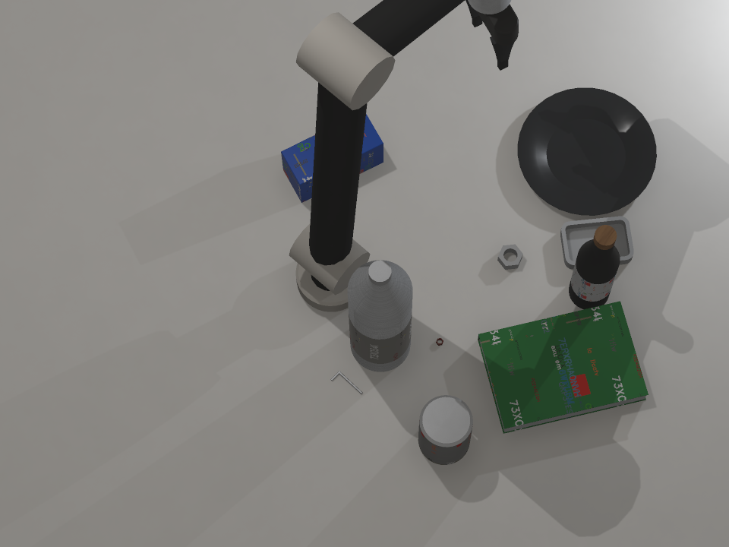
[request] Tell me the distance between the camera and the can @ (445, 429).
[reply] 2.71 m
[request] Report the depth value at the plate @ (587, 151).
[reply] 2.96 m
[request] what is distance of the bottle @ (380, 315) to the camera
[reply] 2.62 m
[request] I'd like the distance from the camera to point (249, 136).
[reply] 2.98 m
